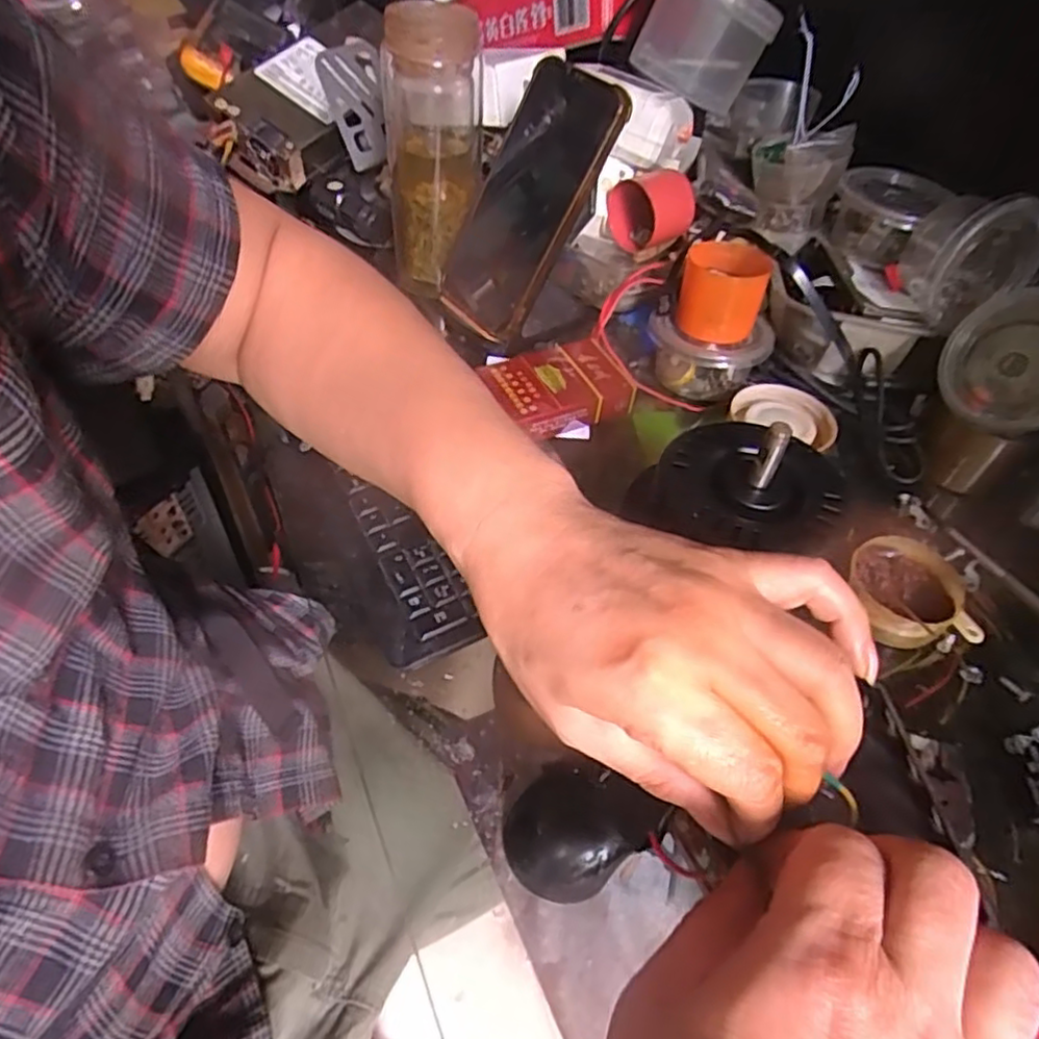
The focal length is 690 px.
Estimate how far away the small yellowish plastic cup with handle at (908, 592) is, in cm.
35.6
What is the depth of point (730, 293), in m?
0.414
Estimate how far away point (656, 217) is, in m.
0.439
